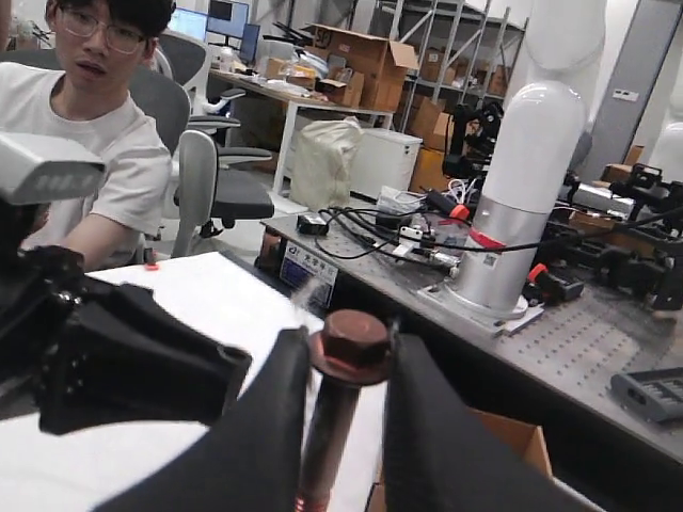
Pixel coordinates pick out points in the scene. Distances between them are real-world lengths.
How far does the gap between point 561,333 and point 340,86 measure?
2909 millimetres

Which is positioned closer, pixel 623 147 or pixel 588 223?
pixel 588 223

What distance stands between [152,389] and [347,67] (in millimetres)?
3466

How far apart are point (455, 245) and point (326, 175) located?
241.2cm

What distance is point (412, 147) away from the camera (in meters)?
3.622

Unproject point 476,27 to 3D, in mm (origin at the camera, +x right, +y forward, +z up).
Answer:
(1274, 5171, 2028)

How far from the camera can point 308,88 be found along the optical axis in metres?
3.343

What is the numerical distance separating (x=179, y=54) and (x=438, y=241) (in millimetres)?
2711

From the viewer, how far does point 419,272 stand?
0.819m

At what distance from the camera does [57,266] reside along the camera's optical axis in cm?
23.7

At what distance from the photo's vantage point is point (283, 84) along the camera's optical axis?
10.913ft

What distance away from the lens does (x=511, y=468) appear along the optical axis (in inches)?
2.68

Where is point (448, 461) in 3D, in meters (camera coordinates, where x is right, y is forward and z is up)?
(0.013, 0.069, -0.031)

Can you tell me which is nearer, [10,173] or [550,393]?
[10,173]

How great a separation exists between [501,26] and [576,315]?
511.0 cm

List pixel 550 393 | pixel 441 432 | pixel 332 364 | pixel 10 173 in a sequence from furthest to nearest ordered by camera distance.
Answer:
1. pixel 550 393
2. pixel 10 173
3. pixel 332 364
4. pixel 441 432

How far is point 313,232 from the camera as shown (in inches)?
34.45

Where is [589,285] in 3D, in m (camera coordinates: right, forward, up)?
(0.443, 0.955, -0.099)

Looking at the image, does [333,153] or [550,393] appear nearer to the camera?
[550,393]

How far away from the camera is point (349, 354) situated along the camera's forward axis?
10.9 centimetres

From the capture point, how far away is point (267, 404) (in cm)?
8.1

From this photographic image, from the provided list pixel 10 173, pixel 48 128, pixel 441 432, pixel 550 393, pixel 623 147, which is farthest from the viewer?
pixel 623 147

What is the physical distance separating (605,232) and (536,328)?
15.96 inches
